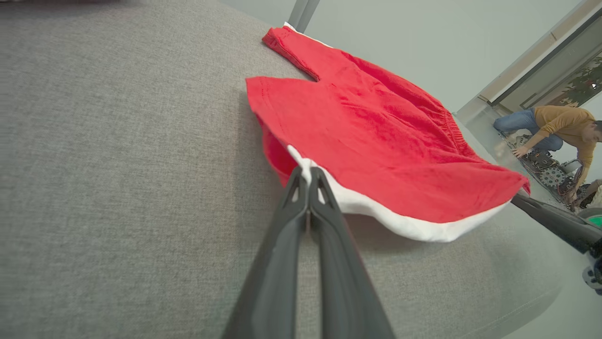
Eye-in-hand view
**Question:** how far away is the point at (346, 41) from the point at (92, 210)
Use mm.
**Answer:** My estimate is 794 millimeters.

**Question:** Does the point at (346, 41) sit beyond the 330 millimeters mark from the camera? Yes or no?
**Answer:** yes

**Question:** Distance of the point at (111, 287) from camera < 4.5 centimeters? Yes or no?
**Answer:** no

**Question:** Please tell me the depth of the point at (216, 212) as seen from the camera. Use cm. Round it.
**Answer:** About 14 centimeters.

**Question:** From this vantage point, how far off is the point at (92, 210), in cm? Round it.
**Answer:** The depth is 11 centimeters.

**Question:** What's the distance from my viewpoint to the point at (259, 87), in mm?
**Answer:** The camera is 201 millimeters from the point at (259, 87).

